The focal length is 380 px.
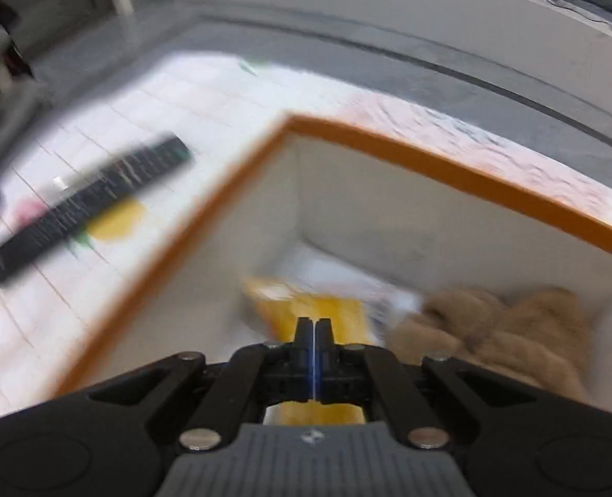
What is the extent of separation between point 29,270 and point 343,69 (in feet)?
3.742

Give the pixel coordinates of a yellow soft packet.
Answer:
[317, 308]

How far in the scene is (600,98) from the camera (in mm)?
1021

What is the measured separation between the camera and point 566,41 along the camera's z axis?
0.969m

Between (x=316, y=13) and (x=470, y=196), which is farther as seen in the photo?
(x=316, y=13)

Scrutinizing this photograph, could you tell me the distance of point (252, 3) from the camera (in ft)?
5.180

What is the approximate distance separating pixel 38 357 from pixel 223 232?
0.631 feet

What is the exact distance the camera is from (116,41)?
149.1 cm

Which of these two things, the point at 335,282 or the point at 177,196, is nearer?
the point at 335,282

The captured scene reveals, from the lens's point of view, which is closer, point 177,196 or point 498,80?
point 177,196

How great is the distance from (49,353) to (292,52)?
1295mm

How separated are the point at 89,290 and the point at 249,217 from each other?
0.534 ft

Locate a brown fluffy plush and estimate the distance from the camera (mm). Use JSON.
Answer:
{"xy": [503, 331], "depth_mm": 178}

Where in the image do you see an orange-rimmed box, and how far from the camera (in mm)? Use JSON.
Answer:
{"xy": [451, 176], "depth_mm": 170}

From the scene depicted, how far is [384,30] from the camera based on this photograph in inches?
53.52

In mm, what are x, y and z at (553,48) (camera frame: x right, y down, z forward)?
(858, -689, 1019)

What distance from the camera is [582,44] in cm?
93.8

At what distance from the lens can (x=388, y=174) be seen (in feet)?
0.615

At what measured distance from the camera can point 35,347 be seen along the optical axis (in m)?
0.234

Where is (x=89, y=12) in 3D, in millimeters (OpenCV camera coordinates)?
(-1239, -1316, 1645)
